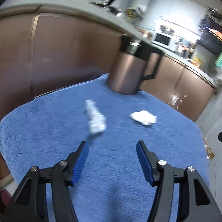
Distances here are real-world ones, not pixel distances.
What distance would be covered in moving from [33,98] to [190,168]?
17.64 inches

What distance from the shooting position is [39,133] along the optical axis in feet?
0.591

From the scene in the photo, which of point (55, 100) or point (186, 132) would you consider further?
point (186, 132)

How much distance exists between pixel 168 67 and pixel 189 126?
85.8cm

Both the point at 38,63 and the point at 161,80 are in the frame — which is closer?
the point at 38,63

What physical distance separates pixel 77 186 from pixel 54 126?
0.136m

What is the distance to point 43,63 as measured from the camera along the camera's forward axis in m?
0.281

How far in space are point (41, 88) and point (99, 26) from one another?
1.192 ft

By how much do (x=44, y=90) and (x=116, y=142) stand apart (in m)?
0.332

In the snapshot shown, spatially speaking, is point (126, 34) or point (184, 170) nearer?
point (184, 170)

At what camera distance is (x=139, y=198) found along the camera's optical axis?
130 millimetres

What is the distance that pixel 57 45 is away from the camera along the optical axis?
0.920 ft

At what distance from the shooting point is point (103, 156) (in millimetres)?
189

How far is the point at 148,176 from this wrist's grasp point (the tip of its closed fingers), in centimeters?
6.8

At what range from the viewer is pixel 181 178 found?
2.28 inches

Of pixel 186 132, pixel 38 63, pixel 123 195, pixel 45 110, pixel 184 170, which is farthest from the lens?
pixel 186 132

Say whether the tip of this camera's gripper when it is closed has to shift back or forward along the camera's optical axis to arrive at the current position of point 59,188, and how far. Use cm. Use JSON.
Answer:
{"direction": "back", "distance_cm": 8.2}

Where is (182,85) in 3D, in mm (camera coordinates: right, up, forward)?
(792, 297, 950)

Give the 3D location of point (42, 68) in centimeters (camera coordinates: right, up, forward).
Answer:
(-23.8, 14.9, 28.9)

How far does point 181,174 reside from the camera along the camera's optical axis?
61 millimetres

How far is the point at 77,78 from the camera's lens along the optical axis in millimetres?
466

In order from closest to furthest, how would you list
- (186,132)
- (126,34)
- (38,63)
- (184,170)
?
(184,170) < (38,63) < (186,132) < (126,34)

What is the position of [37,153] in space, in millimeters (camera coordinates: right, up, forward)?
(-137, -76, 147)

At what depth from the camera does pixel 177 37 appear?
39.92 inches

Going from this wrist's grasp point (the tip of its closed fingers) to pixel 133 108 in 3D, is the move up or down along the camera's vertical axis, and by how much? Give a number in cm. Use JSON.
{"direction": "up", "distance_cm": 5.0}

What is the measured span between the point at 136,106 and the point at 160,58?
243mm

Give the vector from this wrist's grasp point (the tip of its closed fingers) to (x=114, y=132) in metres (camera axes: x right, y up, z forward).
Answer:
(0.008, -0.012, 0.118)
